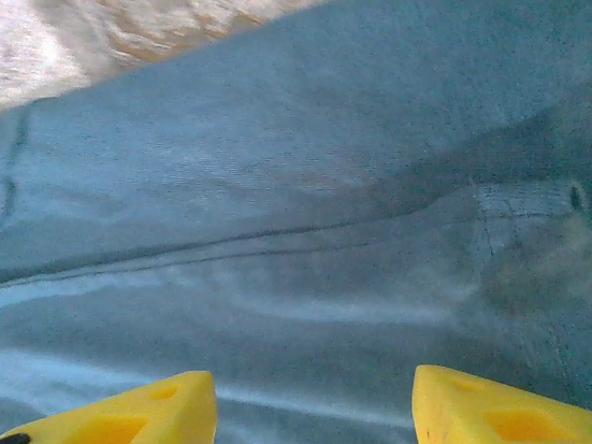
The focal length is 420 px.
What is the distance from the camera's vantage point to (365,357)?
121 millimetres

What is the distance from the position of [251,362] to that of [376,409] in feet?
0.148

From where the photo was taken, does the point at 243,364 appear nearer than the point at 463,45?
No

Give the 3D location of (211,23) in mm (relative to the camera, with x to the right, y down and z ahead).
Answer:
(-25, -58, 125)

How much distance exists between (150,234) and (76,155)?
47mm

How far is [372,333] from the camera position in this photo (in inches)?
4.68

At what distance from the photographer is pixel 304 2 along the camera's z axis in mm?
109

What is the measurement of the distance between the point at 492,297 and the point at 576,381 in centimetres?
2.6

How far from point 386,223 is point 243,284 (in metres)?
0.054

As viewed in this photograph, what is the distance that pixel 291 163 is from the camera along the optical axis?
12.1 cm

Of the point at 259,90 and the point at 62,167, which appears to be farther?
the point at 62,167

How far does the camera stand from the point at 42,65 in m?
0.167

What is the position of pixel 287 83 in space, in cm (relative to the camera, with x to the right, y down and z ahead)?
(-0.2, -3.8, 11.6)

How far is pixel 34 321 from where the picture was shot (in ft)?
0.662

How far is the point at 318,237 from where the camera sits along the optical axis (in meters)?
0.121

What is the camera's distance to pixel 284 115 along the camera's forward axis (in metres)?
0.119

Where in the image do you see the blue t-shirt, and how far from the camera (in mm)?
[287, 175], 122 mm
